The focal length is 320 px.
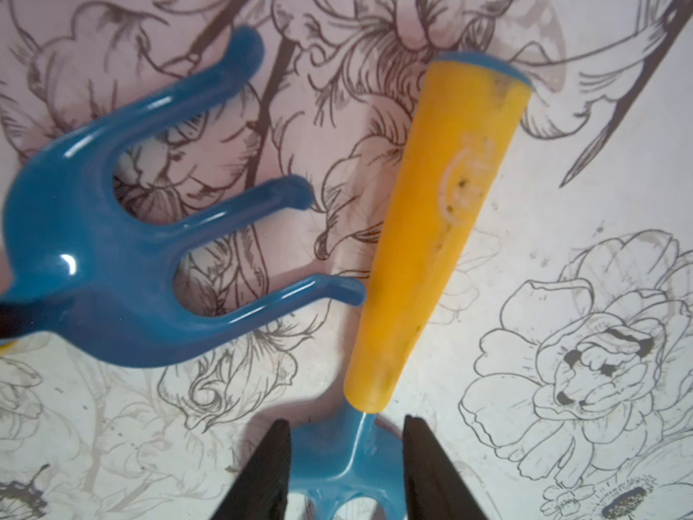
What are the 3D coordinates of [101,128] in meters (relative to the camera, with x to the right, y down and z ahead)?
(-0.067, -0.033, 0.087)

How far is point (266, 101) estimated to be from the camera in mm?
92

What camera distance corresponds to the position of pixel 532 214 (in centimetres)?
10.8

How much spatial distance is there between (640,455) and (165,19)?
241mm

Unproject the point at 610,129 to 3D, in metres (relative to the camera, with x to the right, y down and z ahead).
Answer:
(0.083, -0.038, 0.100)

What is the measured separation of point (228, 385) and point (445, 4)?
0.14 metres

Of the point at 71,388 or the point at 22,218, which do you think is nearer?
the point at 22,218

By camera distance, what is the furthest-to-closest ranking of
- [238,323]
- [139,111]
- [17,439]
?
[17,439], [238,323], [139,111]

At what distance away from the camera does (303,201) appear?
99mm

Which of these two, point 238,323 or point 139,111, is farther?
point 238,323

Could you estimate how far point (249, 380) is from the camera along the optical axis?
125 mm

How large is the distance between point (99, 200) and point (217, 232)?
0.107ft

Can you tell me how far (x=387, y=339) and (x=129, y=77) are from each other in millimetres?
102

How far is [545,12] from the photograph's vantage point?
0.290 ft

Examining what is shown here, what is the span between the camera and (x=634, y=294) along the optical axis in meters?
0.12

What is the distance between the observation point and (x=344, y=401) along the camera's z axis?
0.12 metres

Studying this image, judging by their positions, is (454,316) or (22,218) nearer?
(22,218)

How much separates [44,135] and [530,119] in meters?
0.14

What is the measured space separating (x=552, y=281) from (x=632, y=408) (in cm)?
7.5

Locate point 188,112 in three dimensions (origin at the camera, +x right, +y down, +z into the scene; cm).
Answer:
(-4.4, -3.8, 8.9)

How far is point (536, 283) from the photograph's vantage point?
0.12 m

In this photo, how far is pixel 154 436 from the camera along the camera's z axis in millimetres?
132

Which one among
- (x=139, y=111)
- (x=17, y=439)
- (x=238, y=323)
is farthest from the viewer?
(x=17, y=439)
